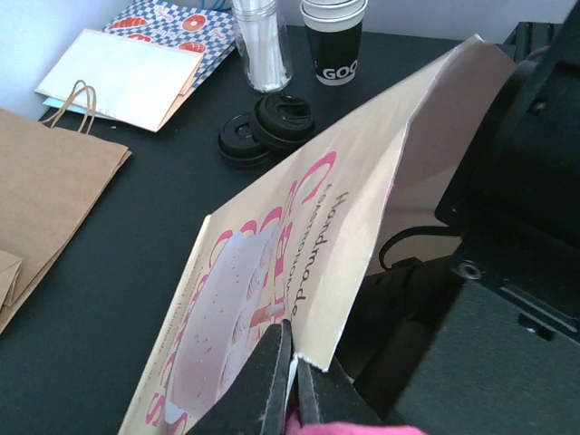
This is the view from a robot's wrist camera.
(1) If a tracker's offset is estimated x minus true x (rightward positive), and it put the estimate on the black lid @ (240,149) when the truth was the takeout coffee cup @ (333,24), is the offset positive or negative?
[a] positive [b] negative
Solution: b
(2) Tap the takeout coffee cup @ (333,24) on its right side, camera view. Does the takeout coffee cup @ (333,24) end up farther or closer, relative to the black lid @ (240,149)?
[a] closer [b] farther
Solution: a
